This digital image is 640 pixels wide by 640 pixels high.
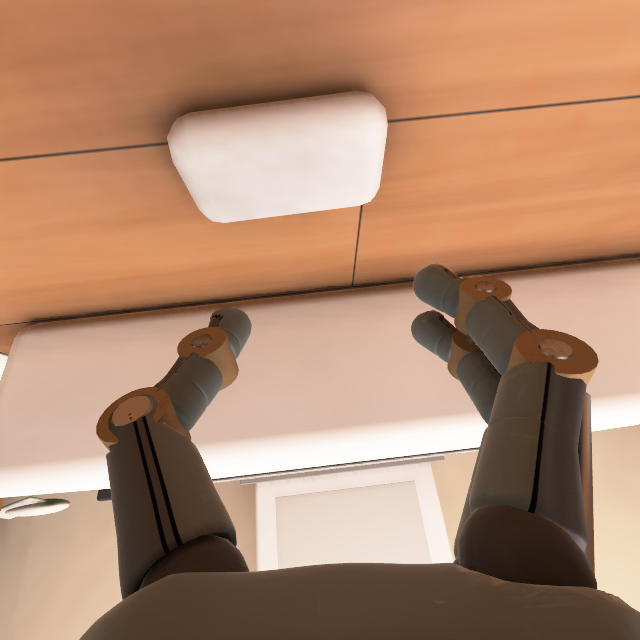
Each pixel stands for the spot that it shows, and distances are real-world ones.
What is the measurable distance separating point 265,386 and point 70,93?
177 millimetres

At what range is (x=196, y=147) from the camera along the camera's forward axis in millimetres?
120

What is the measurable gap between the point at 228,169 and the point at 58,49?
0.208ft

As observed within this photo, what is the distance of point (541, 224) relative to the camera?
0.220 metres

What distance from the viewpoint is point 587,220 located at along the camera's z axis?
0.221 m

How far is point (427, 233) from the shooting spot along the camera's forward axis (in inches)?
8.47

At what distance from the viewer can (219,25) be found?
106mm

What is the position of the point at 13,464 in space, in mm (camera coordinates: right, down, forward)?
(-200, 94, 206)

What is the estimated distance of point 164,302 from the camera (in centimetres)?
25.8

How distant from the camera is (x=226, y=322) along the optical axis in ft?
0.356

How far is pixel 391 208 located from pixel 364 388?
4.71 inches

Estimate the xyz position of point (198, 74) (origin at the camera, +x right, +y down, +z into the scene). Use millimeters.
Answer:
(-45, -91, 118)

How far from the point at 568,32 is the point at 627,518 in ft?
4.866

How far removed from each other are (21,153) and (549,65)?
224mm

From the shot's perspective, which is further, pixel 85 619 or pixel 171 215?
pixel 85 619

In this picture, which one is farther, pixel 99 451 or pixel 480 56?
pixel 99 451

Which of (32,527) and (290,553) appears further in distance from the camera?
(32,527)

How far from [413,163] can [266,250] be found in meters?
0.104

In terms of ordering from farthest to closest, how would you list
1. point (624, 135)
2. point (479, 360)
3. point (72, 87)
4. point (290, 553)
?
point (290, 553) > point (624, 135) > point (72, 87) > point (479, 360)

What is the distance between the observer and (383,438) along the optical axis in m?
0.210

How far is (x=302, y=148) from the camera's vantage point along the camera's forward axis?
0.123m

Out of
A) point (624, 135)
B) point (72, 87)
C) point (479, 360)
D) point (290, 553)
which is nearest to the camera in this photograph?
point (479, 360)

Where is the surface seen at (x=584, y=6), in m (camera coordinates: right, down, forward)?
(0.094, -0.111, 0.112)
